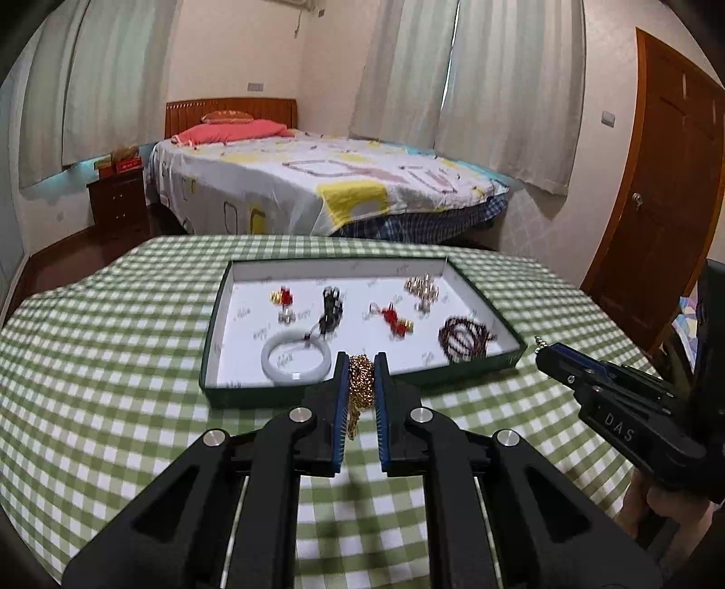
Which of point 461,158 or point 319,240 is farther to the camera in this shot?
point 461,158

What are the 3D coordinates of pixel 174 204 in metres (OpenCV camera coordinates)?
(-1.065, -0.502, 1.262)

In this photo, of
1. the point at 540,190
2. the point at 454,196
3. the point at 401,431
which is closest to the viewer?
the point at 401,431

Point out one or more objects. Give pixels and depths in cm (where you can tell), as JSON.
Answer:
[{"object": "gold chain", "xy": [360, 385]}, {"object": "shallow dark green tray", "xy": [283, 396], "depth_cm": 20.8}]

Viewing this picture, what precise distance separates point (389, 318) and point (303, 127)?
9.175ft

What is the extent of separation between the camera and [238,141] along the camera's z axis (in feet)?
5.252

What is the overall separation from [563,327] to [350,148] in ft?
4.556

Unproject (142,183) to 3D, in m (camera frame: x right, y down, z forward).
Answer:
(-1.555, -0.772, 1.393)

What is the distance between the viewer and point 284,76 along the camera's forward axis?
213.0 cm

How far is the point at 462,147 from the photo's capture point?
154.1cm

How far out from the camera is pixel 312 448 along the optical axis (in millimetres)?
66

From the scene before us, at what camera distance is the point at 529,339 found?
339 mm

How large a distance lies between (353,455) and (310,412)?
0.149 metres

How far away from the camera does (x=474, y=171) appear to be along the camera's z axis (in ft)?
4.979

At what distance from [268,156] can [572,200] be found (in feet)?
5.415

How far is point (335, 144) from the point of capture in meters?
1.579

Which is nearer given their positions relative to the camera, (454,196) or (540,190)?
(454,196)

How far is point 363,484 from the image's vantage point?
0.172 meters
